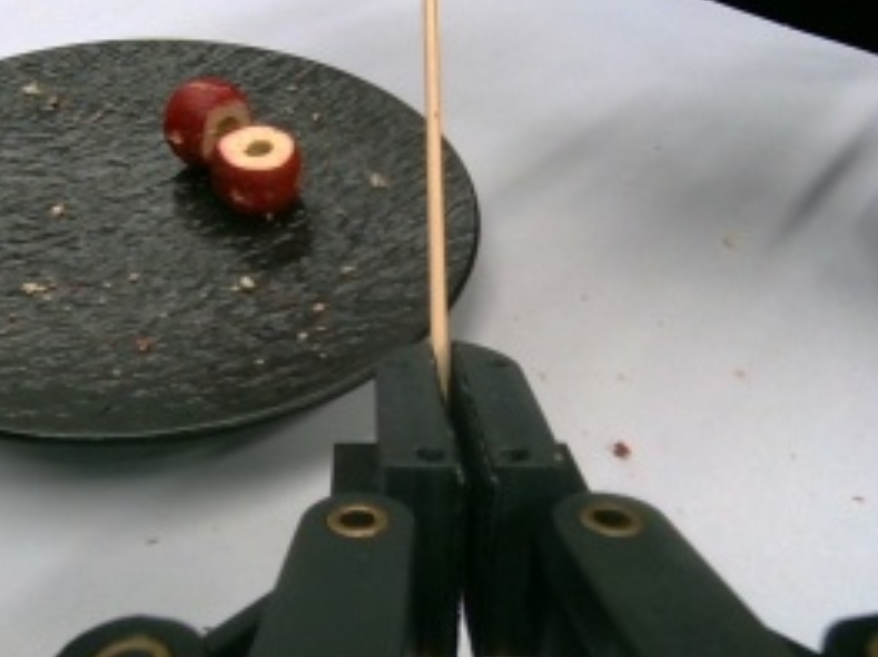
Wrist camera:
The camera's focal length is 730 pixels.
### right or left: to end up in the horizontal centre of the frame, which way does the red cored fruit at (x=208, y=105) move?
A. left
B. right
B

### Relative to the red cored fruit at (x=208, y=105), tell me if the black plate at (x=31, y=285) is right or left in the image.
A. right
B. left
B

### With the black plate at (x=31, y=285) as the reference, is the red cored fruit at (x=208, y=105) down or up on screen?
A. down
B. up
B

